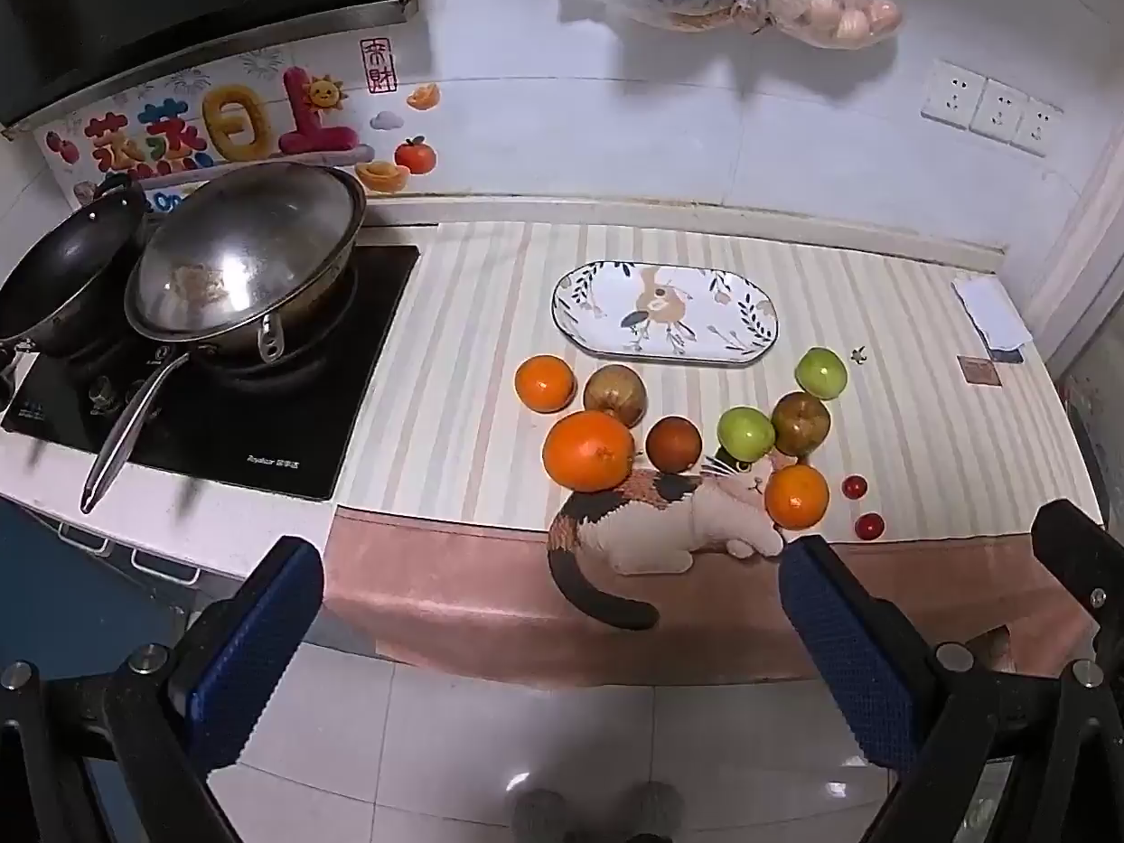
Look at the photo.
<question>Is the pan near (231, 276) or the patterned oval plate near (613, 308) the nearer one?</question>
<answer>pan</answer>
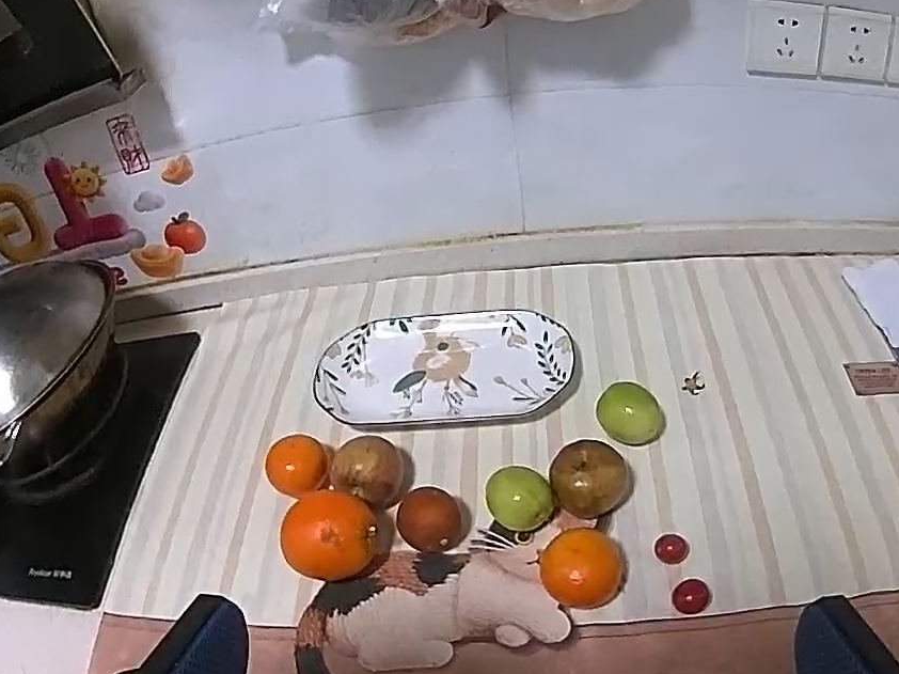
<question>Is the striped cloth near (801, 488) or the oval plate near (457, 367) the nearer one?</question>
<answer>striped cloth</answer>
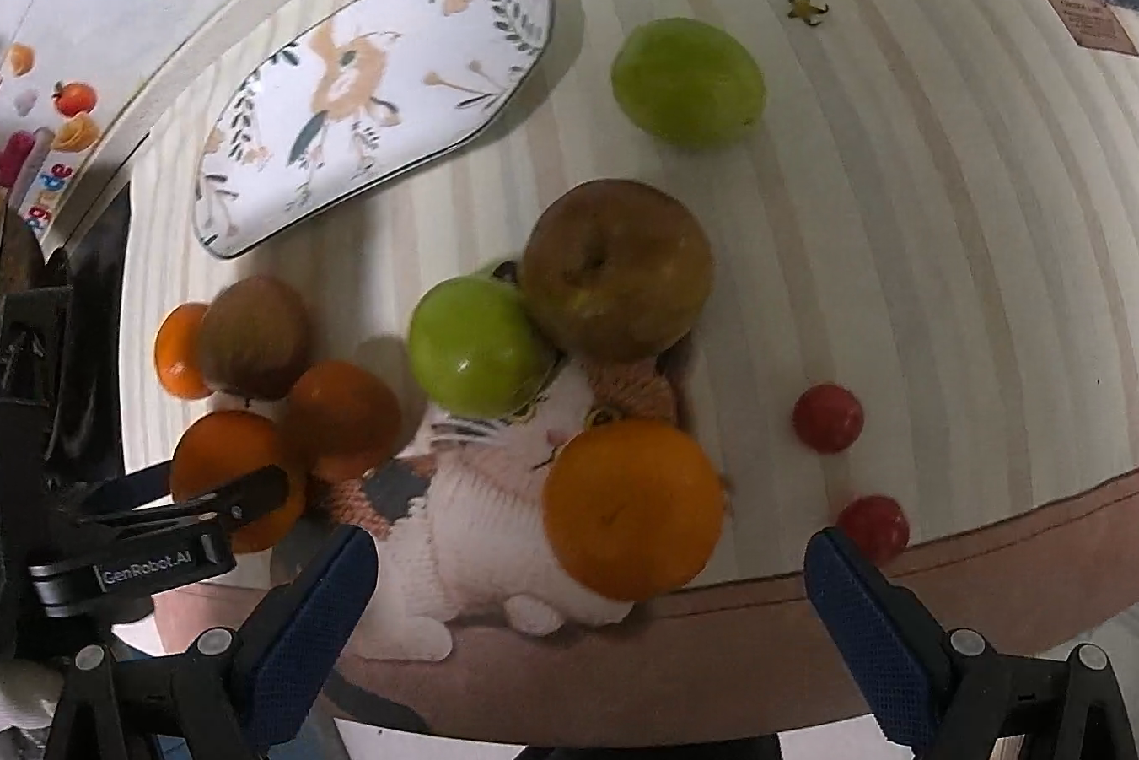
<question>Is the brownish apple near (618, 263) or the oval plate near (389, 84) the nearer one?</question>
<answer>brownish apple</answer>
